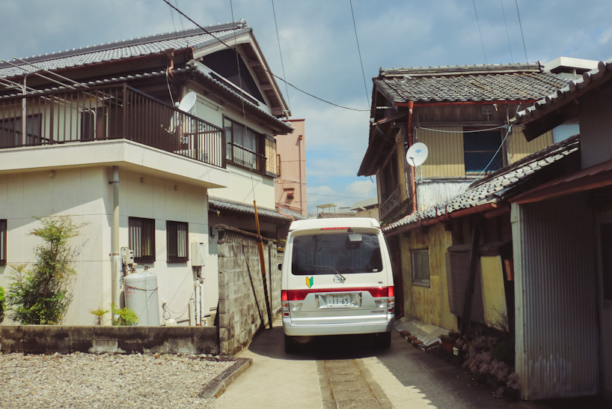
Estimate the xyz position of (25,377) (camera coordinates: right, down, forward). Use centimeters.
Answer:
(-367, 226, 663)

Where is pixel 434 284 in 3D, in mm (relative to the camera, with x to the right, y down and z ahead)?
(2573, 1600, 10277)

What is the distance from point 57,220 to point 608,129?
891cm

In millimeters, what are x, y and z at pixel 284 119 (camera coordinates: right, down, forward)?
(-859, -3413, 20667)

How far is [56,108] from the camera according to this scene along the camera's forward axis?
1193 cm

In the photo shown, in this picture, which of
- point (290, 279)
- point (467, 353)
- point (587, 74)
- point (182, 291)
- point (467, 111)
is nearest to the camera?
point (587, 74)

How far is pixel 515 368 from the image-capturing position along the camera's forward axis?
5.67 m

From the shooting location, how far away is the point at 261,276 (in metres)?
11.8

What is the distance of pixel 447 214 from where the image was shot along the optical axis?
8.02 meters

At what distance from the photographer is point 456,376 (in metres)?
6.65

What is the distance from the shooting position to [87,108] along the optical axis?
11274 millimetres

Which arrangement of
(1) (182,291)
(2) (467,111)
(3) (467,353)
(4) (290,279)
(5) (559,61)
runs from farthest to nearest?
(5) (559,61), (2) (467,111), (1) (182,291), (4) (290,279), (3) (467,353)

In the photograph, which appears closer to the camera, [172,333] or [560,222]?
[560,222]

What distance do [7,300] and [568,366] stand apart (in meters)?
9.14

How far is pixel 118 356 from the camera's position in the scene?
7758 millimetres

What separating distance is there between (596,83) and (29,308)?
9134mm

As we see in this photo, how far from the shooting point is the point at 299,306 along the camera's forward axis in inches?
319

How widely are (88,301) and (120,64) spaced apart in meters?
6.33

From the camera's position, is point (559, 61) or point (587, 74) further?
point (559, 61)

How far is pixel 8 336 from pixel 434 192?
1141 cm

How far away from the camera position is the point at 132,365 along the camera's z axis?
7166mm

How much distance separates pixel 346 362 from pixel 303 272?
158 centimetres

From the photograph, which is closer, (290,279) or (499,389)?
(499,389)
